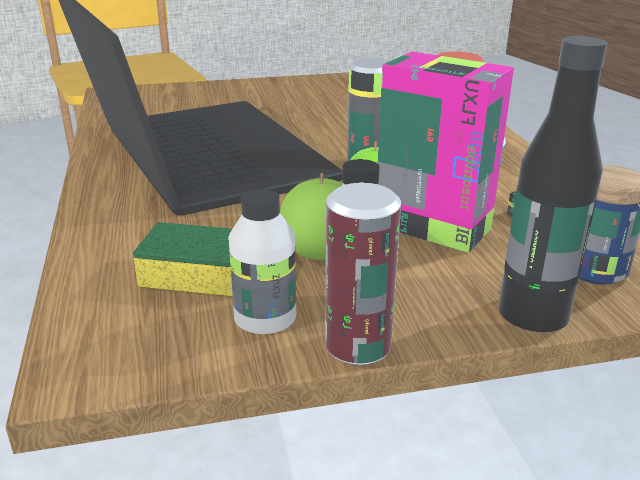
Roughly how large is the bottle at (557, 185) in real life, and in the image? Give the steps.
Real size ≈ 23.5 cm
Opposite edges: (529, 330), (587, 37)
Size in pixels = √((587 - 529)² + (330 - 37)²) = 299 px
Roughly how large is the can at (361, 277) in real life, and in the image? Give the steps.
Real size ≈ 13.8 cm
Opposite edges: (361, 364), (363, 183)
Size in pixels = √((363 - 361)² + (364 - 183)²) = 181 px
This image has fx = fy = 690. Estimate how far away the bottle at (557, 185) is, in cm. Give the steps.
Depth = focal length × real size / size in pixels = 690 × 23.5 / 299 = 54.2 cm
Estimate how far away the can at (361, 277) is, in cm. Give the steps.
Depth = focal length × real size / size in pixels = 690 × 13.8 / 181 = 52.6 cm
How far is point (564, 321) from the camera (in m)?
0.571
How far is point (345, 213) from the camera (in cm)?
46.8
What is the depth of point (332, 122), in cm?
101.6
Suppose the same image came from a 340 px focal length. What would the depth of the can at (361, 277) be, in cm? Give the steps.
Depth = focal length × real size / size in pixels = 340 × 13.8 / 181 = 25.9 cm
